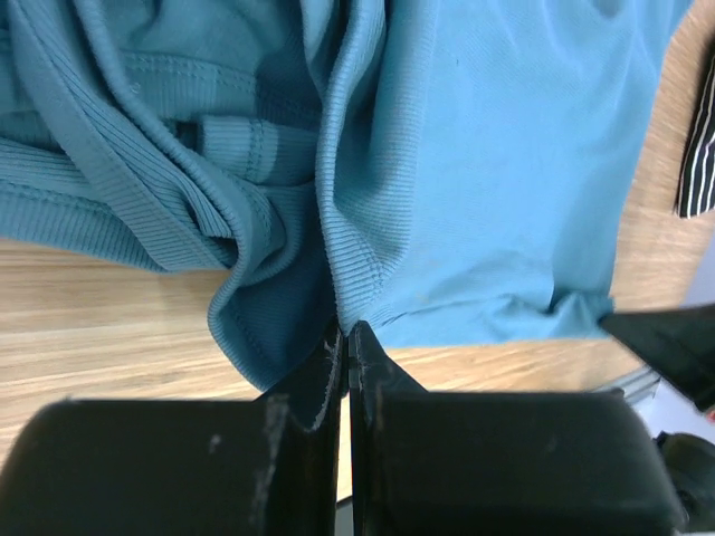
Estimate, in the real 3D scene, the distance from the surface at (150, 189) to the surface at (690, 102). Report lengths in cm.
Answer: The actual distance between the surface at (150, 189) and the surface at (690, 102) is close to 48.7 cm.
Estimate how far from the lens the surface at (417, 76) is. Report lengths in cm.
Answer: The surface at (417, 76) sits 15.2 cm from the camera.
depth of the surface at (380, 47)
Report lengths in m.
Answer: The z-distance from the camera to the surface at (380, 47) is 0.150 m.
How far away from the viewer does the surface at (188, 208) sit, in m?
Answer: The range from the camera to the surface at (188, 208) is 0.133 m.
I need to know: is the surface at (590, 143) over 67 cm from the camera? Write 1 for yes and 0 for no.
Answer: 0
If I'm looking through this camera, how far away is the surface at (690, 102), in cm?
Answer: From the viewpoint of this photo, the surface at (690, 102) is 40.8 cm away.
